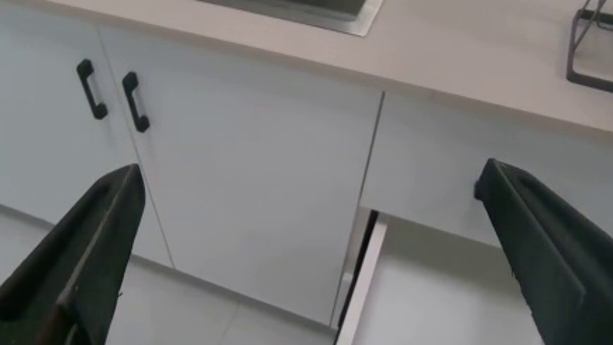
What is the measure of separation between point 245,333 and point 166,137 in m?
0.590

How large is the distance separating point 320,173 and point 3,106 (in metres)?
0.608

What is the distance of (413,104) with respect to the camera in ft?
1.741

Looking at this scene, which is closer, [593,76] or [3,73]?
[593,76]

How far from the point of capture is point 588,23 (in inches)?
24.20

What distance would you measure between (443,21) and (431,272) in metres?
0.431

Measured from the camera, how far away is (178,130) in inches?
27.35

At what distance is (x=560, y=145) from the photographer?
50.8cm

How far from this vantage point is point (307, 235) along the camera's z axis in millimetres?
783

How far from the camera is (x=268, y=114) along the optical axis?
61.3 centimetres

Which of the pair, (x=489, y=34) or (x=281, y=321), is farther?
(x=281, y=321)

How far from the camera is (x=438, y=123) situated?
21.14 inches

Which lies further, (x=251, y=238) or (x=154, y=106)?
(x=251, y=238)

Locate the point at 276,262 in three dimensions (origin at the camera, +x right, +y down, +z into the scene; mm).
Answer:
(-59, 174, 876)

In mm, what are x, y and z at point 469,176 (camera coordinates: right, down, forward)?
(200, 6, 579)

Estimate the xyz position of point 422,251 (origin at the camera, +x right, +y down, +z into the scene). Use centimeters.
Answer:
(21.1, 14.6, 85.4)

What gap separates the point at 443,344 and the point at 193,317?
625 millimetres

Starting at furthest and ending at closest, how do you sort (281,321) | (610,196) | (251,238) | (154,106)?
(281,321) > (251,238) > (154,106) > (610,196)

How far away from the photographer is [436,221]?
65.4 cm

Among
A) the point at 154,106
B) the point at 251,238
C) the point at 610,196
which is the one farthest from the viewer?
the point at 251,238

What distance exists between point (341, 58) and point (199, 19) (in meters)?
0.182

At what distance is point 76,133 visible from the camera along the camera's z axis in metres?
0.789

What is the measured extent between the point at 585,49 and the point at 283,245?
21.09 inches
